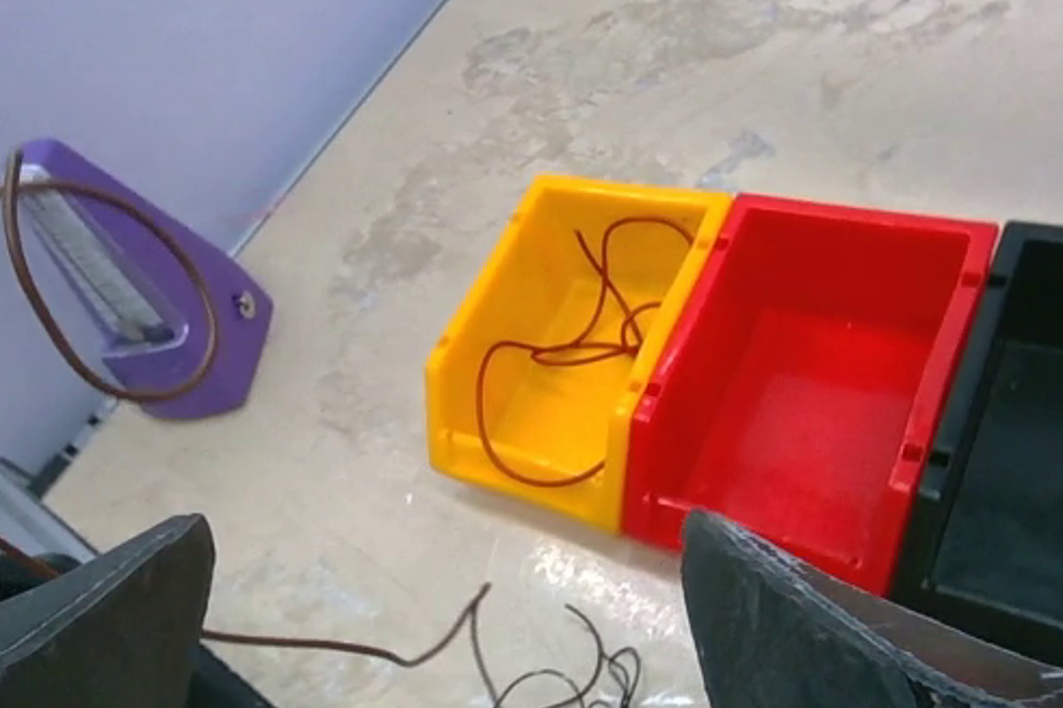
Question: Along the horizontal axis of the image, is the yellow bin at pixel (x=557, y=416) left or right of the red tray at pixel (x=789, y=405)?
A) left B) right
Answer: A

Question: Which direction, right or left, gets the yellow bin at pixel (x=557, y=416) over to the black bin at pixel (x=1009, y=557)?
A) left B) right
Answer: B

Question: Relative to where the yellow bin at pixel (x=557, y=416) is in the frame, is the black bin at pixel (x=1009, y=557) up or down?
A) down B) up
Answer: A

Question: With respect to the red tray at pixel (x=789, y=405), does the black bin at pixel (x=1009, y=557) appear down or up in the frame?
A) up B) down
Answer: B

